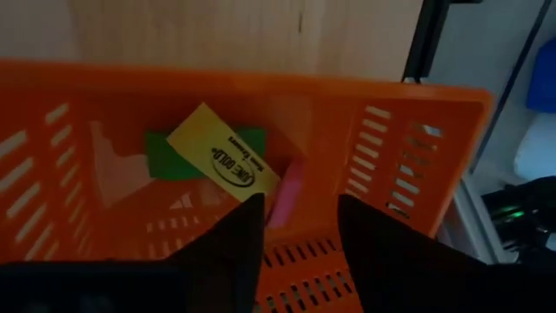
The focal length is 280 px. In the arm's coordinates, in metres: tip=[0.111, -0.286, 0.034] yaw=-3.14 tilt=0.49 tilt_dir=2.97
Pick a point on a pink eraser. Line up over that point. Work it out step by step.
Pink eraser: at (288, 192)
Going straight down, the gripper lands at: (268, 173)
Offset right in the image ≈ 0.011 m
Offset up in the image ≈ -0.014 m
Image right, in the arm's axes = (cos(yaw), sin(yaw)) = (cos(-3.14), sin(-3.14)) = (-1.000, -0.002)
Image up, in the arm's axes = (-sin(yaw), cos(yaw)) = (0.002, -1.000)
Move = offset right · image right + offset up · image up = 0.011 · (-1.000, -0.002) + (-0.014) · (0.002, -1.000) = (-0.011, 0.014) m
New position = tip + move = (0.111, -0.286) + (-0.011, 0.014) = (0.100, -0.272) m
Length of the move = √((-0.011)² + 0.014²) = 0.018 m
Lined up already (within 0.02 m)? 0.018 < 0.02, so yes
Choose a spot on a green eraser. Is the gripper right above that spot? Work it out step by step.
Green eraser: at (168, 165)
Going straight down, the gripper lands at: (268, 173)
Offset right in the image ≈ -0.044 m
Offset up in the image ≈ 0.010 m
Image right, in the arm's axes = (cos(yaw), sin(yaw)) = (cos(-3.14), sin(-3.14)) = (-1.000, -0.002)
Image up, in the arm's axes = (-sin(yaw), cos(yaw)) = (0.002, -1.000)
Move = offset right · image right + offset up · image up = -0.044 · (-1.000, -0.002) + 0.010 · (0.002, -1.000) = (0.044, -0.010) m
New position = tip + move = (0.111, -0.286) + (0.044, -0.010) = (0.155, -0.296) m
Length of the move = √(0.044² + (-0.010)²) = 0.045 m
Lined up (within 0.02 m)? 0.045 ≥ 0.02, so no
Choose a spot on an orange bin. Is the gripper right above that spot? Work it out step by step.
Orange bin: at (383, 136)
Going straight down, the gripper lands at: (268, 173)
Offset right in the image ≈ 0.054 m
Offset up in the image ≈ 0.015 m
Image right, in the arm's axes = (cos(yaw), sin(yaw)) = (cos(-3.14), sin(-3.14)) = (-1.000, -0.002)
Image up, in the arm's axes = (-sin(yaw), cos(yaw)) = (0.002, -1.000)
Move = offset right · image right + offset up · image up = 0.054 · (-1.000, -0.002) + 0.015 · (0.002, -1.000) = (-0.054, -0.015) m
New position = tip + move = (0.111, -0.286) + (-0.054, -0.015) = (0.057, -0.301) m
Length of the move = √((-0.054)² + (-0.015)²) = 0.056 m
Lined up (within 0.02 m)? 0.056 ≥ 0.02, so no
